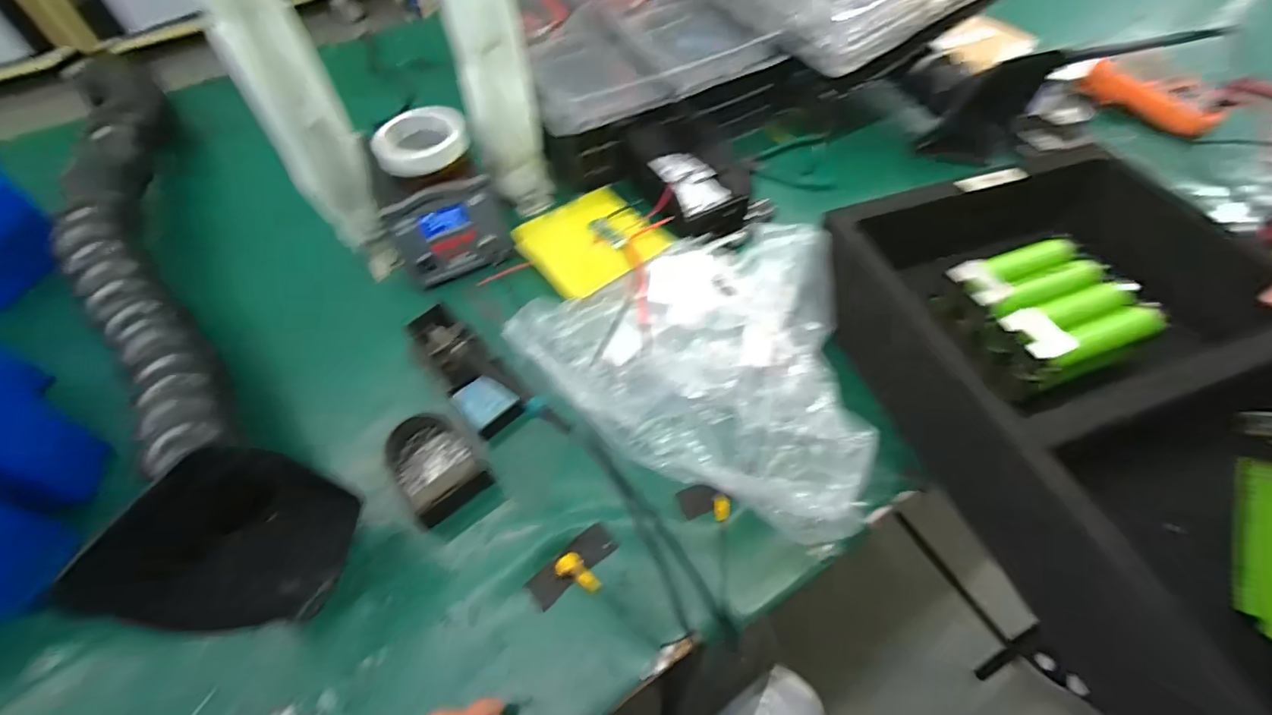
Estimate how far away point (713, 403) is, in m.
0.490
